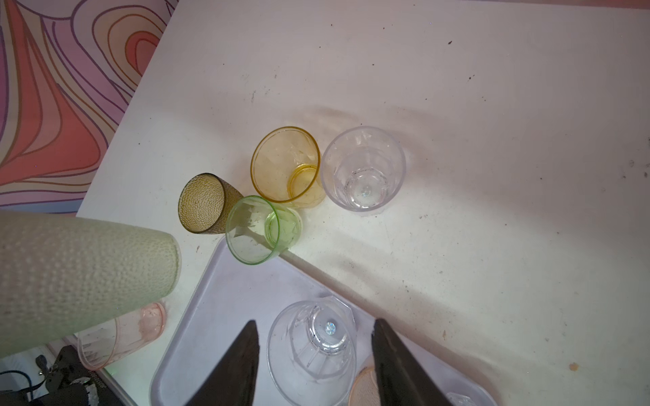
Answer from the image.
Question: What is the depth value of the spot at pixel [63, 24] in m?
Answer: 0.416

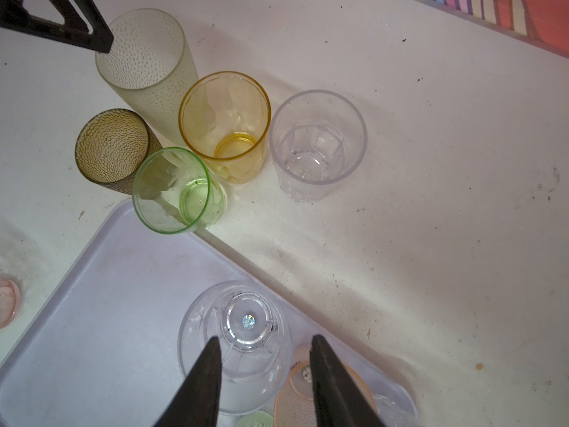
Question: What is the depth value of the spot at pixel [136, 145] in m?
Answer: 0.236

